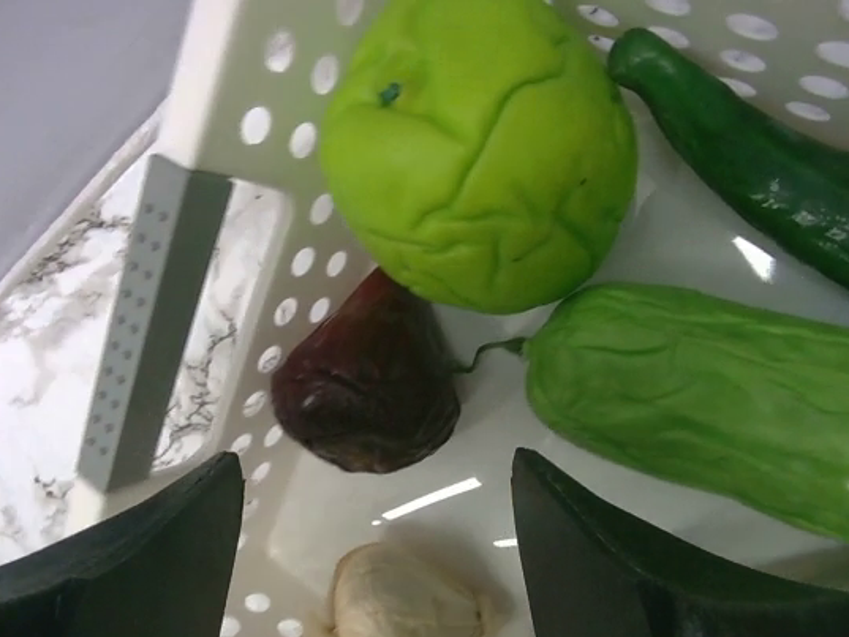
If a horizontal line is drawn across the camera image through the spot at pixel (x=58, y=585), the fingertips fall above it.
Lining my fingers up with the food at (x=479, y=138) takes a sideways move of 2.1 centimetres to the right.
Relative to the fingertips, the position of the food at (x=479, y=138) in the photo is higher.
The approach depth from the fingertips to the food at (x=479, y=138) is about 2.6 centimetres.
